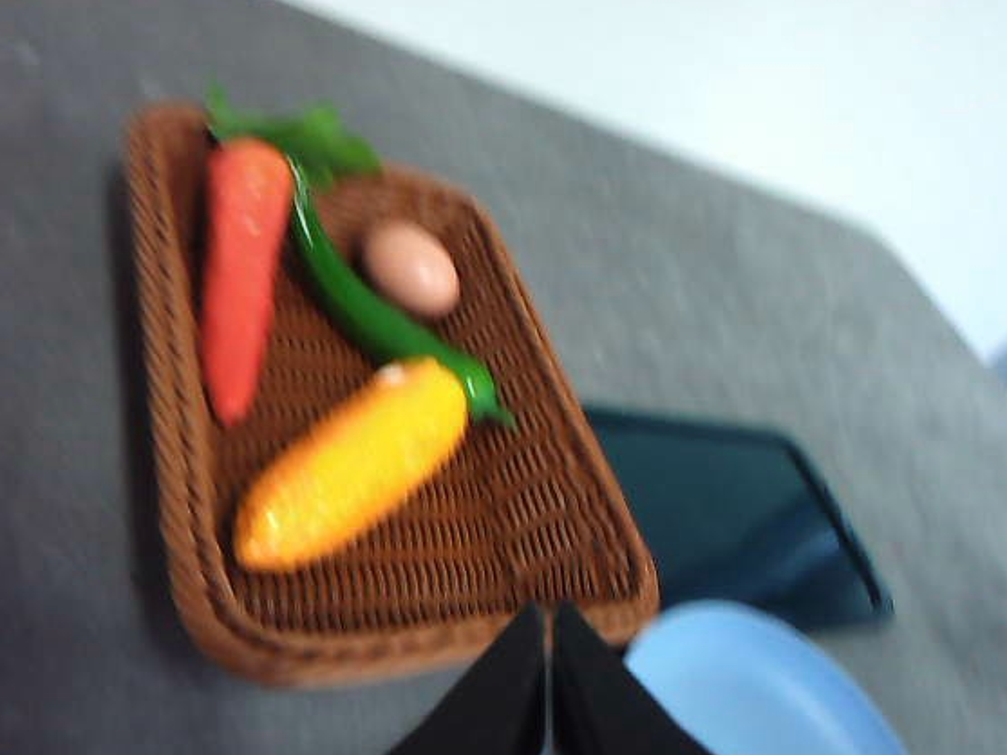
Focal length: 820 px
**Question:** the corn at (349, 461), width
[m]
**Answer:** 0.047 m.

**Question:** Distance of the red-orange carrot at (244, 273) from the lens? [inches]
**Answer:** 14.4 in.

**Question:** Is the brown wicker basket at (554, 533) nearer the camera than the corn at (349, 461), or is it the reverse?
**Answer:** The corn.

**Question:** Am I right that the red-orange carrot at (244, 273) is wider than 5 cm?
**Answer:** No.

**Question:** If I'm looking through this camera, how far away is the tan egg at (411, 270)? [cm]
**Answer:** 44.3 cm.

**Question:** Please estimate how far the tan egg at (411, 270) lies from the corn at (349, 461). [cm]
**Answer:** 15.8 cm.

